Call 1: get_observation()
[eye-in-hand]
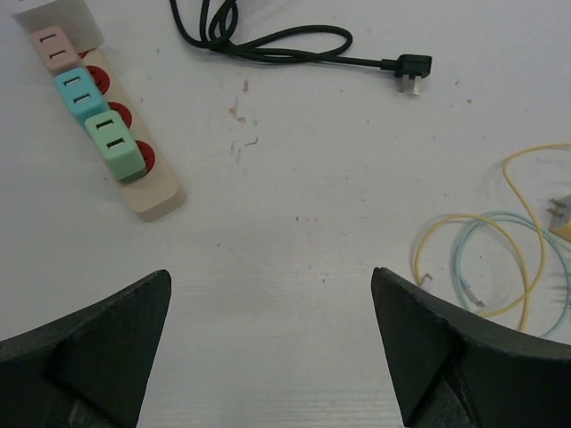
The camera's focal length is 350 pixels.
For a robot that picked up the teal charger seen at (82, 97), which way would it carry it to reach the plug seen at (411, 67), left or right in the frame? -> Right.
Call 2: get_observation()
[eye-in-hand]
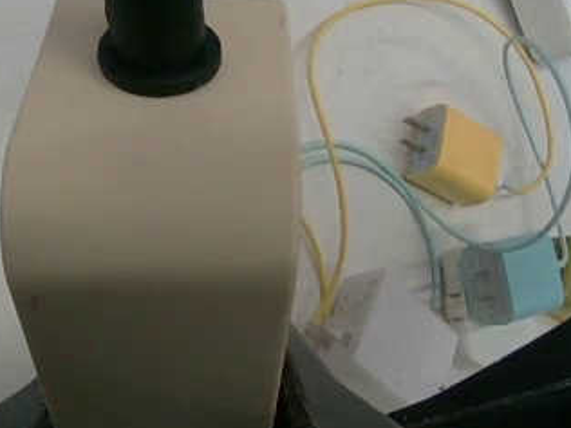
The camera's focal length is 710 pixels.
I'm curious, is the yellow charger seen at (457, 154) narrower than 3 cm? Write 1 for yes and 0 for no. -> 0
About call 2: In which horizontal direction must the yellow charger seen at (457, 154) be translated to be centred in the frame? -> Left.
